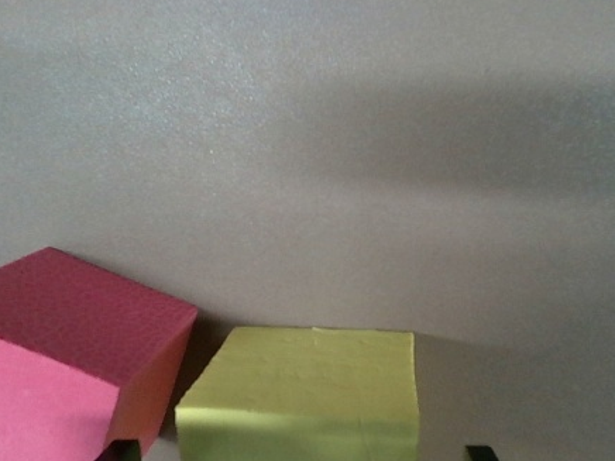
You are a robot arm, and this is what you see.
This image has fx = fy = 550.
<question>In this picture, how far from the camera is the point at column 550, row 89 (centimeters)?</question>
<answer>16.6 cm</answer>
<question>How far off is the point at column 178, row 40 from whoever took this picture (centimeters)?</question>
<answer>18.0 cm</answer>
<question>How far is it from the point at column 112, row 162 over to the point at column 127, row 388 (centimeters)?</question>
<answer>8.1 cm</answer>
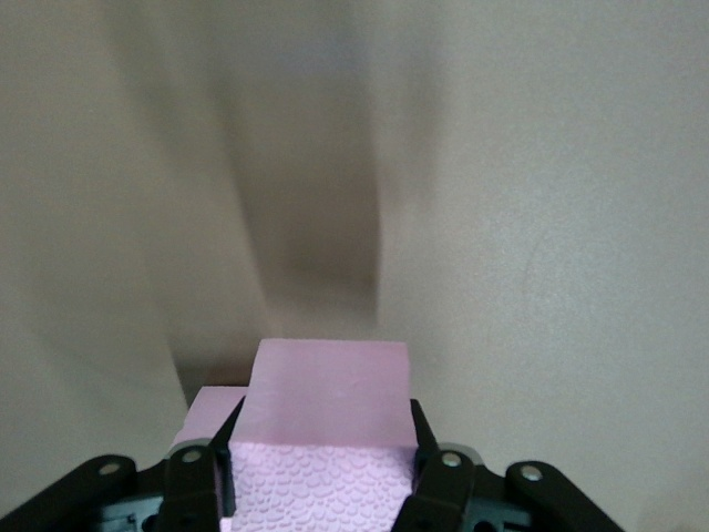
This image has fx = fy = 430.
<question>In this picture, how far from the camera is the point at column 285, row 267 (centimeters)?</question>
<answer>23.4 cm</answer>
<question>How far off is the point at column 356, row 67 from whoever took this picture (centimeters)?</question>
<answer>18.3 cm</answer>
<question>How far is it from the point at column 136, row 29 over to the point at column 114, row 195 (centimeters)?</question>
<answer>8.5 cm</answer>
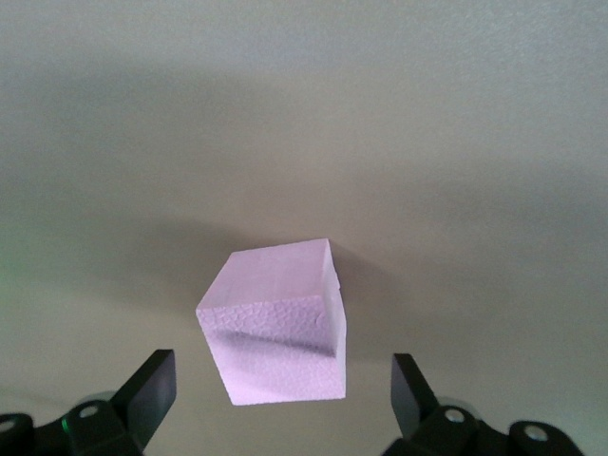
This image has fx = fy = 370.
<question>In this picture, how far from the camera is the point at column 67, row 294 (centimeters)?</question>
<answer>24.7 cm</answer>
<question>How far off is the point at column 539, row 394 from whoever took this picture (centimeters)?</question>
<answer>24.2 cm</answer>
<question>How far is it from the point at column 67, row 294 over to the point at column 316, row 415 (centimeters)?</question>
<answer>19.5 cm</answer>
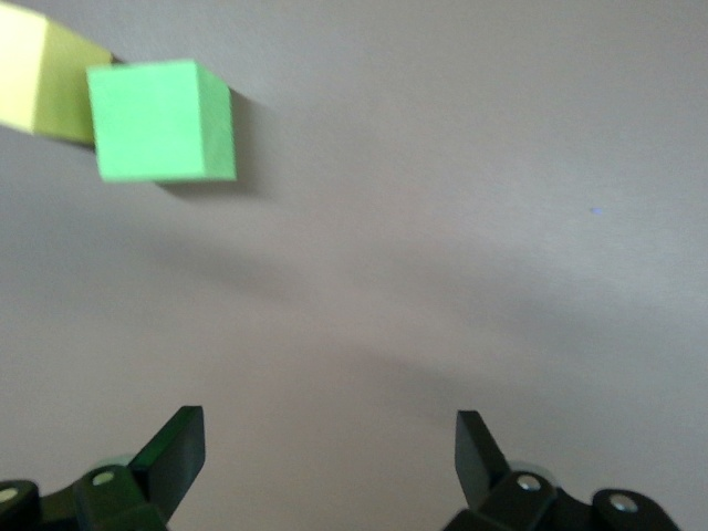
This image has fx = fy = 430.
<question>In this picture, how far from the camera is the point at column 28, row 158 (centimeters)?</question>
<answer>29.4 cm</answer>
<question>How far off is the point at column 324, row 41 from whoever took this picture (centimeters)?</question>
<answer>28.0 cm</answer>
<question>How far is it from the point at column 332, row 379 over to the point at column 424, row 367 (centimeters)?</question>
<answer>7.1 cm</answer>
